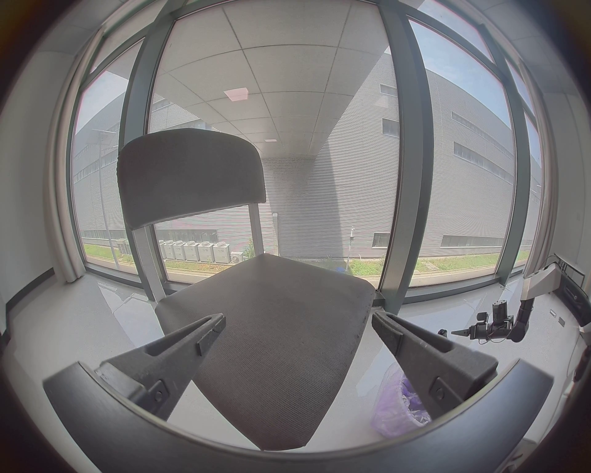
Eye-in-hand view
what depth is pixel (366, 124) at
The distance between the camera and pixel (366, 124) comes out to 60cm.
Pixel (283, 194) is how far from the camera?
The camera sees pixel (283, 194) at a depth of 73cm.
Straight-line distance, pixel (338, 204) to pixel (225, 156)?
The direct distance between pixel (338, 204) and pixel (225, 156) works out to 54cm.
Measure how far pixel (224, 146) and pixel (343, 171) are from each other.
Pixel (343, 171) lies at a distance from pixel (224, 146) of about 53cm.
